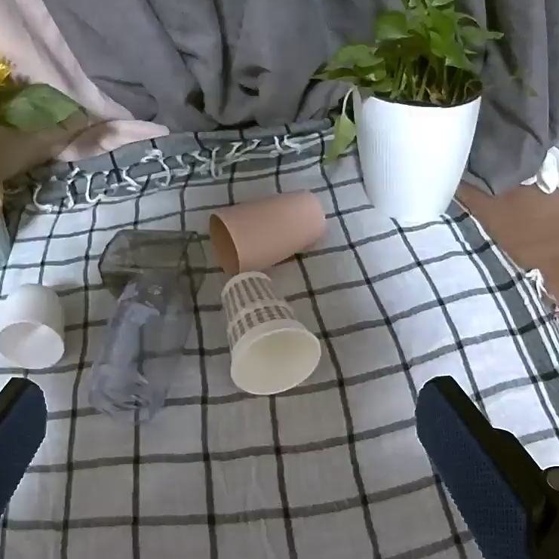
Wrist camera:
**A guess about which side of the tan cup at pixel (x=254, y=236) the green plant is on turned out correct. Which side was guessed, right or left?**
Right.

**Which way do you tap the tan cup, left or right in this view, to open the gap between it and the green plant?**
Left.

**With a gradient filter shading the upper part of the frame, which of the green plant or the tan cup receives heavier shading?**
The green plant.

